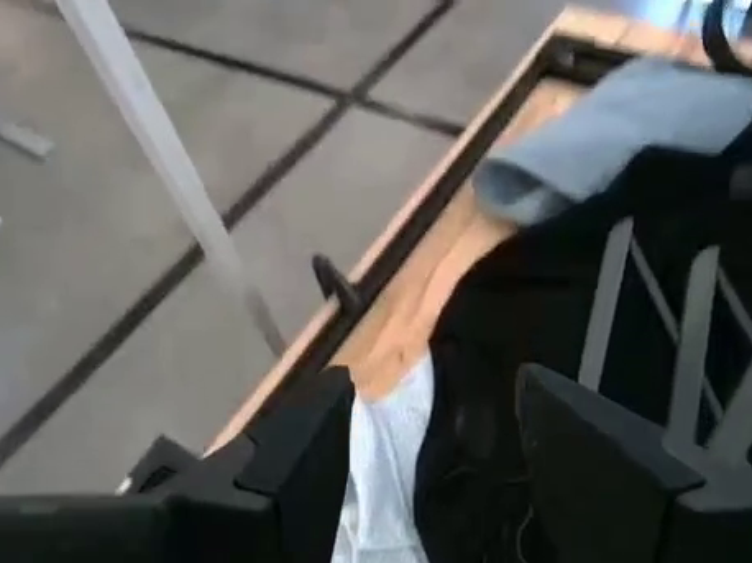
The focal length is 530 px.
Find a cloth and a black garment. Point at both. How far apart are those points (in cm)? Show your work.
Cloth: pixel (662, 104), depth ~ 55.7 cm
Black garment: pixel (513, 320), depth ~ 49.9 cm
Gap across the image ~ 28.4 cm
Depth gap = 55.7 - 49.9 = 5.8 cm
Distance = sqrt(gap across the image**2 + depth gap**2) = sqrt(28.4**2 + 5.8**2) = 29.0 cm
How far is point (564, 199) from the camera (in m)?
0.538
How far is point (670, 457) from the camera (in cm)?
6.7
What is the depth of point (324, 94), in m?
2.339
